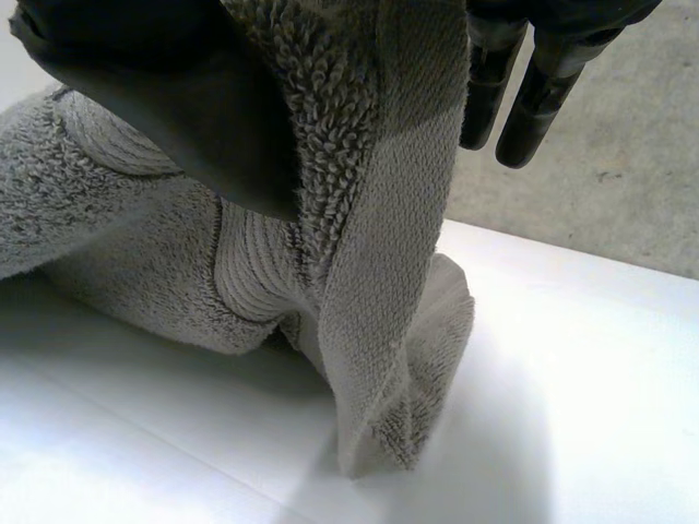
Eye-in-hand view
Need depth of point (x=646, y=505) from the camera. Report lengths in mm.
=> 203 mm.
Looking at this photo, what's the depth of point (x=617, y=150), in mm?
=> 552 mm.
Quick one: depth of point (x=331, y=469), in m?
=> 0.199 m.
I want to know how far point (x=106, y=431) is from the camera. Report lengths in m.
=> 0.203 m.
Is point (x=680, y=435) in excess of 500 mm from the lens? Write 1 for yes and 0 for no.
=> 0
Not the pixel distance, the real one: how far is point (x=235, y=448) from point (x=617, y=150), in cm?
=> 58.2 cm.
